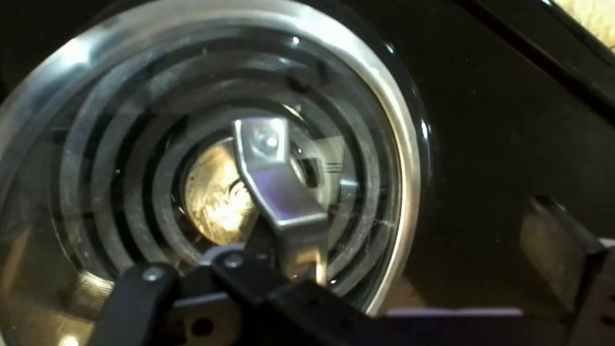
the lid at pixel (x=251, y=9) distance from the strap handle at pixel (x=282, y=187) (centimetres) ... 7.5
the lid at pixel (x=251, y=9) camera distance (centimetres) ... 18.1
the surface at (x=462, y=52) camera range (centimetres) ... 21.5
